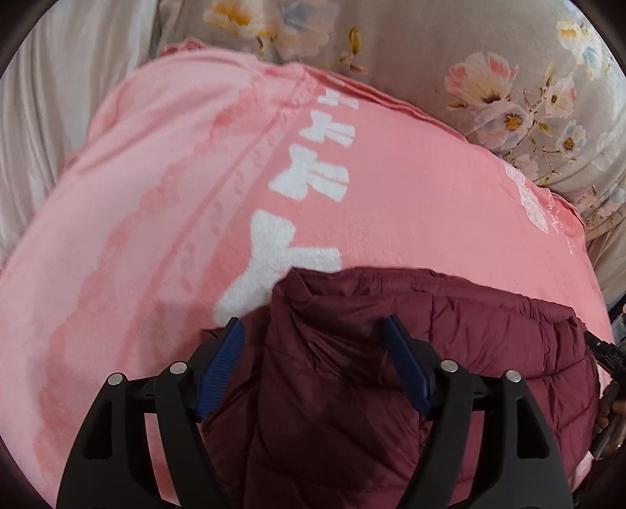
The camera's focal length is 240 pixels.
(1) I need the actual distance from pixel (262, 341) to the pink blanket at (411, 204), not the on-screen one. A rough figure will do. Don't use digits.
Solution: Ten inches.
(2) distance camera pixel (280, 101)
A rough figure will do. Don't use digits.
Solution: Fourteen inches.
(3) Give the pixel coordinates of the maroon quilted jacket.
Solution: (344, 372)
